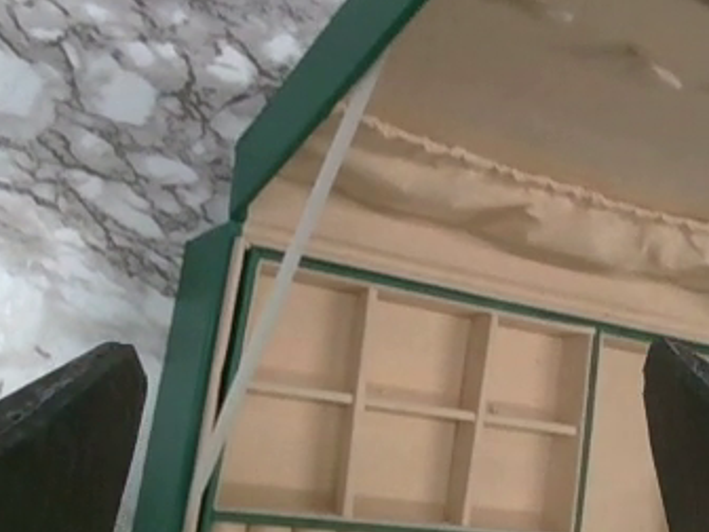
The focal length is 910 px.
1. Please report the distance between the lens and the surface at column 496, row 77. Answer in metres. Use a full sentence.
The camera sees the surface at column 496, row 77 at a depth of 0.253 metres.
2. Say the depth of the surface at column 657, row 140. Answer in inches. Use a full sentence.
From the viewpoint of this photo, the surface at column 657, row 140 is 11.1 inches away.
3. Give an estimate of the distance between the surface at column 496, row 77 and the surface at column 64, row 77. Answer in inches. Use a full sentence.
The actual distance between the surface at column 496, row 77 and the surface at column 64, row 77 is close to 7.0 inches.
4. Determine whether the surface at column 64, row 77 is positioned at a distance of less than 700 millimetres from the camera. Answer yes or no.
yes
